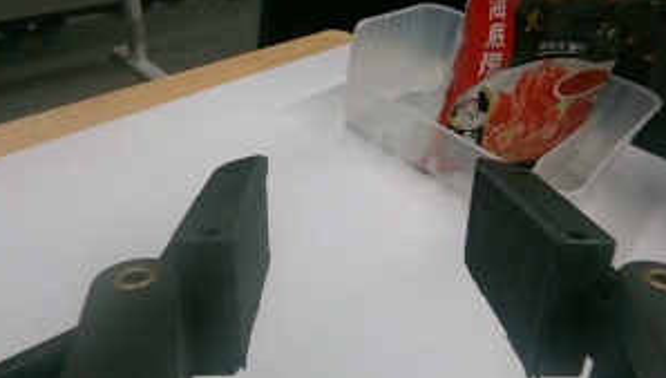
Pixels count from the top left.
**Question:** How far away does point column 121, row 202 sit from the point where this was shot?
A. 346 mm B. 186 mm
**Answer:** A

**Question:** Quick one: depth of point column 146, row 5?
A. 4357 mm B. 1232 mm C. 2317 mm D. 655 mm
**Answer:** C

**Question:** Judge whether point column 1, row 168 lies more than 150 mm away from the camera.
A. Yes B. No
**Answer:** A

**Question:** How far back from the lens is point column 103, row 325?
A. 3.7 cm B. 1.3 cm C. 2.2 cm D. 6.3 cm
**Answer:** D

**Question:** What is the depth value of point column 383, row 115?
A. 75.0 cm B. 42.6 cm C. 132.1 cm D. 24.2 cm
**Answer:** B

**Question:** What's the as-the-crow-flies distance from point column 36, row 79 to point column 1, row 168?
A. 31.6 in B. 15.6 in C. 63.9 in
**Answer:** C

